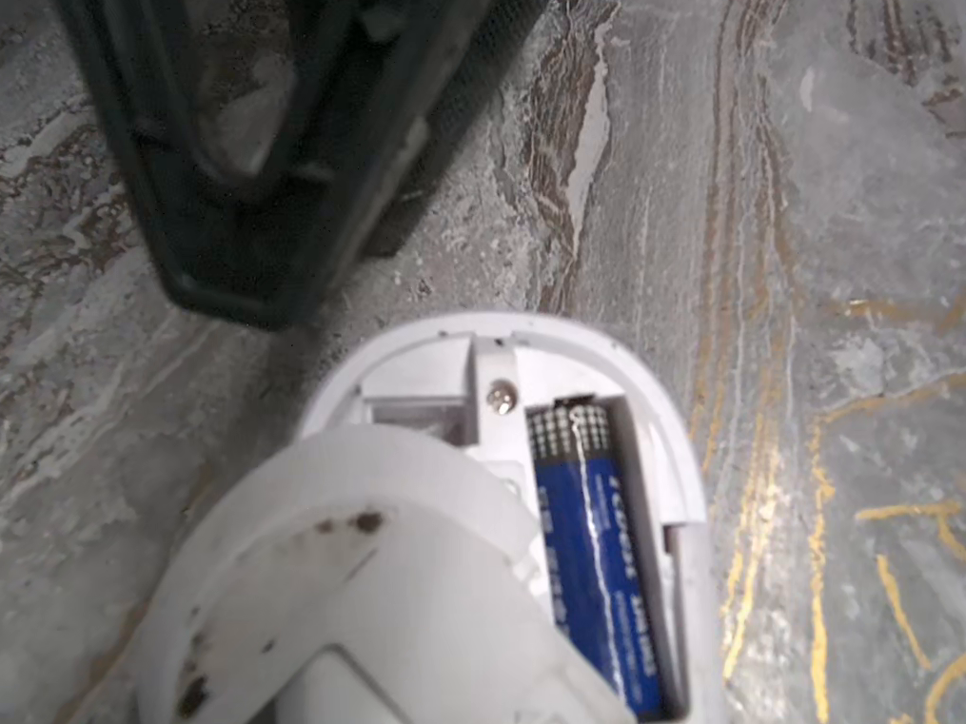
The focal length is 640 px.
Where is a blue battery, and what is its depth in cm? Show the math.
Pixel: (599, 599)
Endpoints: (550, 572), (636, 556)
Span in pixels = sqrt((636 - 550)**2 + (572 - 556)**2) = 87 px
True span ~ 1.2 cm
Distance = focal length * true span / span in pixels = 640 * 1.2 / 87 = 8.8 cm
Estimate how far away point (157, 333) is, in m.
0.132
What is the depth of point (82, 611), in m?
0.111
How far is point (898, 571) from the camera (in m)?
0.115
